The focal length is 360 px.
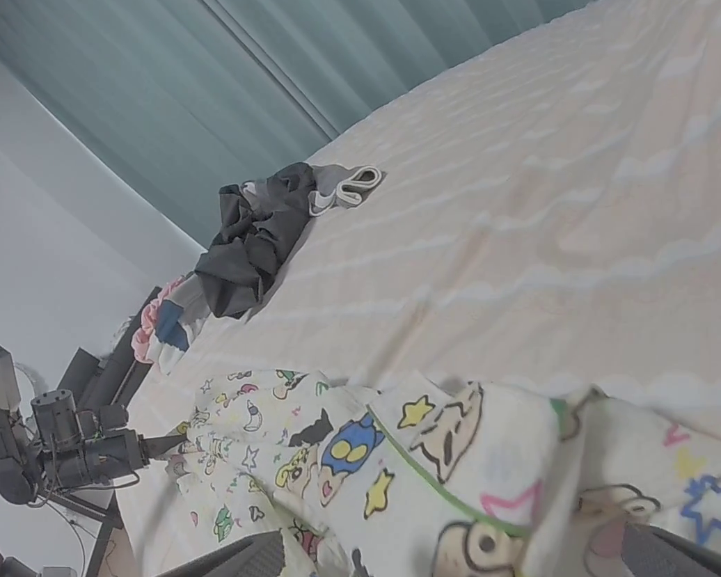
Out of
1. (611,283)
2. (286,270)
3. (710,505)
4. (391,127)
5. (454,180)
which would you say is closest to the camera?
(710,505)

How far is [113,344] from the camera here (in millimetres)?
2334

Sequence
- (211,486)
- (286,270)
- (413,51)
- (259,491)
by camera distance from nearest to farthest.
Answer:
(259,491) < (211,486) < (286,270) < (413,51)

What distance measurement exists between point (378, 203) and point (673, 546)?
0.54 metres

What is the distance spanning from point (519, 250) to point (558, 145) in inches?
5.69

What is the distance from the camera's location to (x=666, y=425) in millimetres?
97

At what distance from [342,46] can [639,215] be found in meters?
1.56

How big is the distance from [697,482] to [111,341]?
2.97 metres

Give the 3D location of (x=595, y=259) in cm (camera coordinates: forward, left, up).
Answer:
(18.2, -13.4, 2.2)

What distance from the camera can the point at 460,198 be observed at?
375 mm

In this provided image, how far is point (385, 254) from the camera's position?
1.349ft

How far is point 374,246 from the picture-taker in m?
0.45

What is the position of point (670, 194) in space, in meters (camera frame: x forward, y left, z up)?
(0.154, -0.168, 0.061)

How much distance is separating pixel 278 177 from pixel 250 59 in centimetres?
108.5

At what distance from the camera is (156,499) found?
1.571 ft

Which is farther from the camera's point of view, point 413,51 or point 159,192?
point 159,192

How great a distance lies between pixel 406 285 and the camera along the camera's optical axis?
334 millimetres

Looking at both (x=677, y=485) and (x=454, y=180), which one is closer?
(x=677, y=485)

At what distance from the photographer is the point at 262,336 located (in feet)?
1.74

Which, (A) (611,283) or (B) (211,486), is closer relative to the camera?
(A) (611,283)

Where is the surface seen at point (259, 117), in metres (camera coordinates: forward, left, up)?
(1.769, 0.517, 0.850)

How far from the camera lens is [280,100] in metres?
1.65

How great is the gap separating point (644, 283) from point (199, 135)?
228.2 cm
